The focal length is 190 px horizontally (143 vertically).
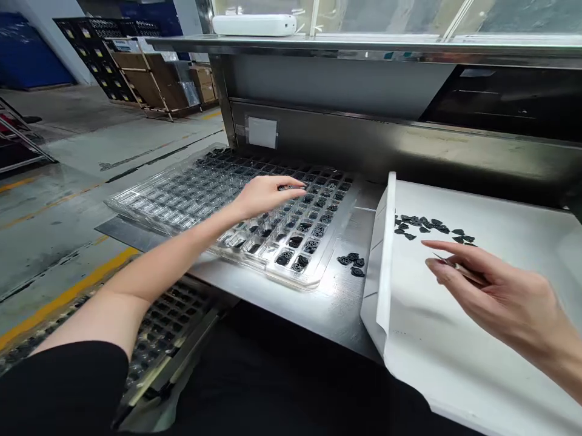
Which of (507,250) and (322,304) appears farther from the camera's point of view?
(507,250)

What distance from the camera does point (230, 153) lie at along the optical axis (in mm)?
616

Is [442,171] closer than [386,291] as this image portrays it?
No

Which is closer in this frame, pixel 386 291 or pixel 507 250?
pixel 386 291

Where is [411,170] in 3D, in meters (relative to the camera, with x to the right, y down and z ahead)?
(0.309, -0.164, 0.517)

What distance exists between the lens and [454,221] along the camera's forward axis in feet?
1.605

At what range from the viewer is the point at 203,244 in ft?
0.987

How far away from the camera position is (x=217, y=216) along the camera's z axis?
0.300 metres

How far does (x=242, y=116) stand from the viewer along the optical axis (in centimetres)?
53.4

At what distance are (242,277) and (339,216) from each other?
28.0cm

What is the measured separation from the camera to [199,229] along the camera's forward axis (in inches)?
11.28

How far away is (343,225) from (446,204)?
0.279m

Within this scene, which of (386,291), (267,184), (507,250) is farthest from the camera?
(507,250)

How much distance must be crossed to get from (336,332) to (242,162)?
59.2 centimetres

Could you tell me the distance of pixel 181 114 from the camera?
2.557 m

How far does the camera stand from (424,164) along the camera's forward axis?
0.496 meters

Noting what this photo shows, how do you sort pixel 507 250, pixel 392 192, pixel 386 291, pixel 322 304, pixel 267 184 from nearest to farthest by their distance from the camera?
1. pixel 386 291
2. pixel 267 184
3. pixel 322 304
4. pixel 392 192
5. pixel 507 250

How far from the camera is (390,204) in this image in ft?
1.232

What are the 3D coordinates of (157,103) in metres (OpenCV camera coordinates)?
(-1.688, -1.917, 2.190)

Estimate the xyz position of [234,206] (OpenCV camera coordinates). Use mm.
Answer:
(-94, -26, 304)

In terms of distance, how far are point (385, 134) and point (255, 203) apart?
0.447 meters

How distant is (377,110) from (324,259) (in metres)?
0.445

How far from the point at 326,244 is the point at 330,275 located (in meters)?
0.078
